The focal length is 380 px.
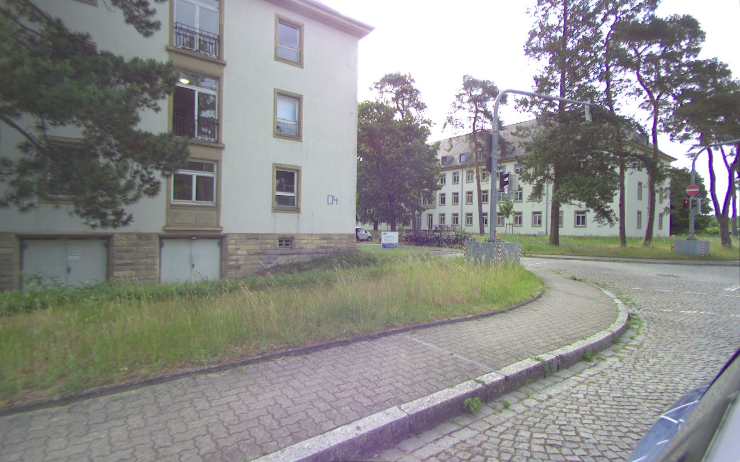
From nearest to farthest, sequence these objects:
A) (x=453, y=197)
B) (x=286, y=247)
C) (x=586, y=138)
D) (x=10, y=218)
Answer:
(x=10, y=218) < (x=286, y=247) < (x=586, y=138) < (x=453, y=197)

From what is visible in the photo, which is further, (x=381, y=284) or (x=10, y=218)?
(x=10, y=218)

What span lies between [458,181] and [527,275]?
2232 inches

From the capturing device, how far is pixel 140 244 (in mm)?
14830

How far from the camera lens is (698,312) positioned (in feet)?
24.6

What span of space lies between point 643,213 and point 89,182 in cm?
5746

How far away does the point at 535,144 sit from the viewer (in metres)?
29.8

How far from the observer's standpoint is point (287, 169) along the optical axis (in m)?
18.7

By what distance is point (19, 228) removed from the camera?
41.8 ft

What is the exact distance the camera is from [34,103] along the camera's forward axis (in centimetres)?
628

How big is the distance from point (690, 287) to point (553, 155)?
1537 cm

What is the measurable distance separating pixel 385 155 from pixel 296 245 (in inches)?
623

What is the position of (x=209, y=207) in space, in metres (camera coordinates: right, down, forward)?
(-6.64, -0.79, 16.36)

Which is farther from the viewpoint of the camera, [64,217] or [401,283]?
[64,217]

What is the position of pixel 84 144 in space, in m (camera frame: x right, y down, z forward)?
(-6.90, -1.95, 9.41)

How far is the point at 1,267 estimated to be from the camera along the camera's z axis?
1247 cm

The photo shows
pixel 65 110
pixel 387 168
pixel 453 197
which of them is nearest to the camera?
pixel 65 110

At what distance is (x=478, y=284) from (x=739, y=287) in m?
8.48

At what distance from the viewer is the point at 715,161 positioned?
1075 inches

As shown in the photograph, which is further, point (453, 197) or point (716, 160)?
point (453, 197)

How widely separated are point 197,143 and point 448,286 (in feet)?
43.3

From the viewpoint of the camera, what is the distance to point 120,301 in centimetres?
659

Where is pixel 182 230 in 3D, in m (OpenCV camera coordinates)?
(-7.53, 0.16, 15.74)
